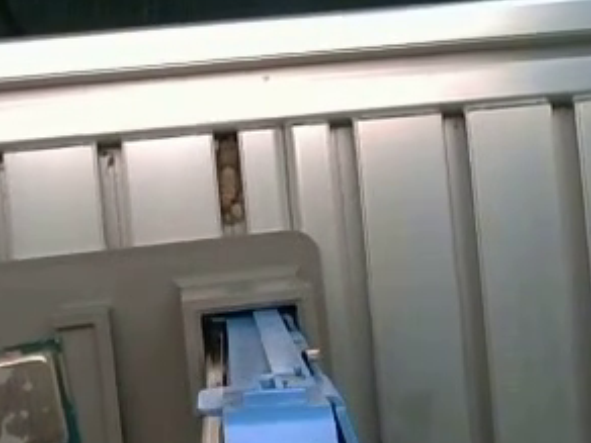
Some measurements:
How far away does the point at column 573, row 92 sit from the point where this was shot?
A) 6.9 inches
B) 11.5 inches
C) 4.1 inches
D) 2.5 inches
B)
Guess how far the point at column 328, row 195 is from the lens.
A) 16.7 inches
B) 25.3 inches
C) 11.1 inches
C)
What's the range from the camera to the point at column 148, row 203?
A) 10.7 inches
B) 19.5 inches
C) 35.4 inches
A)
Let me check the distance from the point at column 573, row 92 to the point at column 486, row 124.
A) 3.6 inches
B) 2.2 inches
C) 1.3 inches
C)
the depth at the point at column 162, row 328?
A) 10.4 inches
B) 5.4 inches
A)
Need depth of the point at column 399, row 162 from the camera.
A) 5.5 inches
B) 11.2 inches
B)
